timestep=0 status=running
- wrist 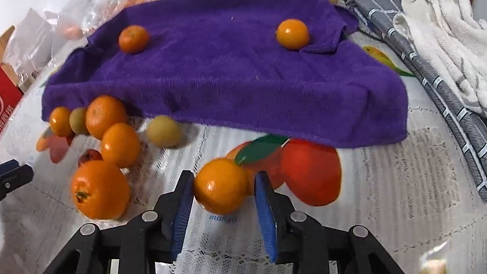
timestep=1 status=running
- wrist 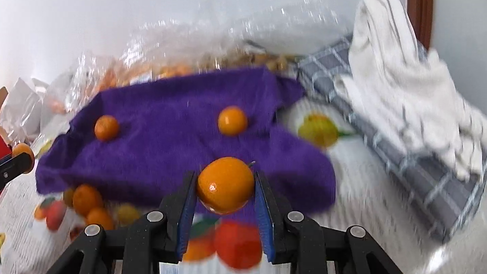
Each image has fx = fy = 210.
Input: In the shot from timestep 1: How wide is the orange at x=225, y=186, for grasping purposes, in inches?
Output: 1.2 in
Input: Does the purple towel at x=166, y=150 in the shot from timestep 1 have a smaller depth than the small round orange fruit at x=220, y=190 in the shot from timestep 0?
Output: No
